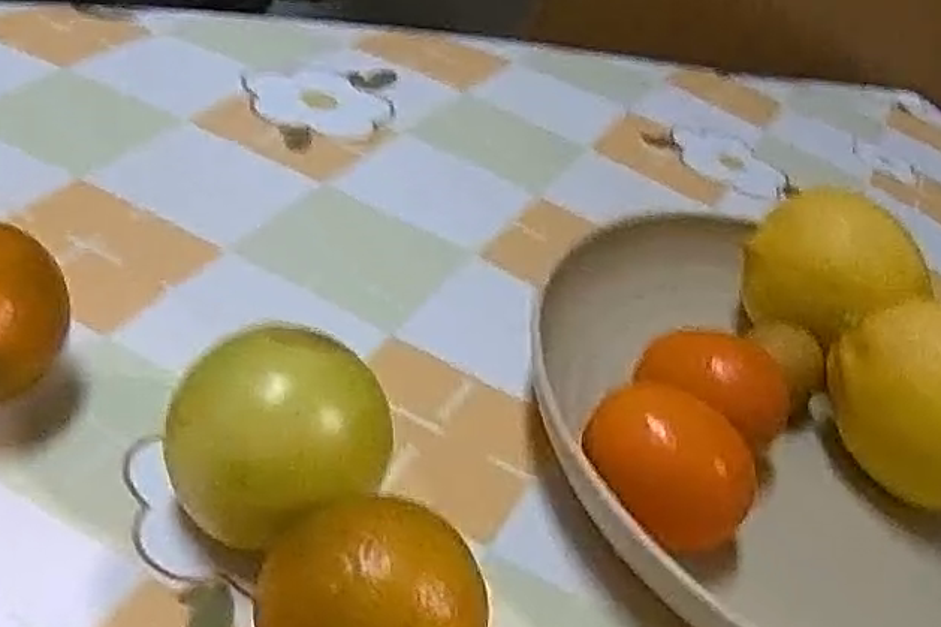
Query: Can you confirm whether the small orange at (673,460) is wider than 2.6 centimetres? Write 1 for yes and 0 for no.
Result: 1
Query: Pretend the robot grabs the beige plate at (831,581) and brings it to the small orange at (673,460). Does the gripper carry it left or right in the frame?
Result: Left
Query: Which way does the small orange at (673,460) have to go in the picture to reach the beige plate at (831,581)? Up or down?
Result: Down
